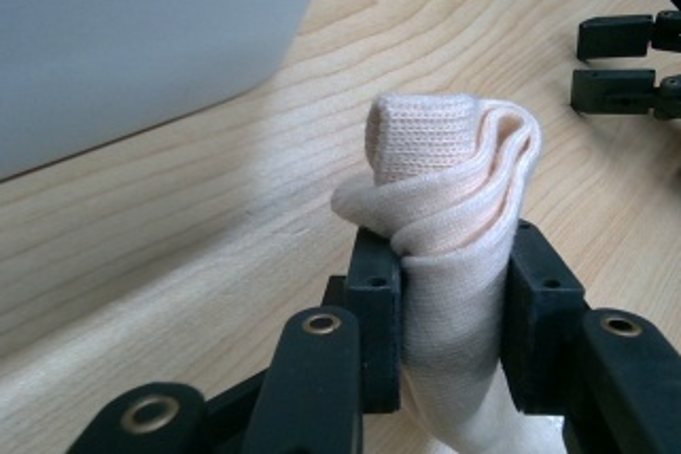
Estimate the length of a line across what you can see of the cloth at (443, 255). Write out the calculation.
Real span: about 7.3 cm
Endpoints: (429, 96), (462, 453)
Apparent span = sqrt((462 - 429)^2 + (453 - 96)^2) = 359 px
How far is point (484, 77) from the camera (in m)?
0.232
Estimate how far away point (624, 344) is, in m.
0.064
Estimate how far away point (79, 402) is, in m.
0.104
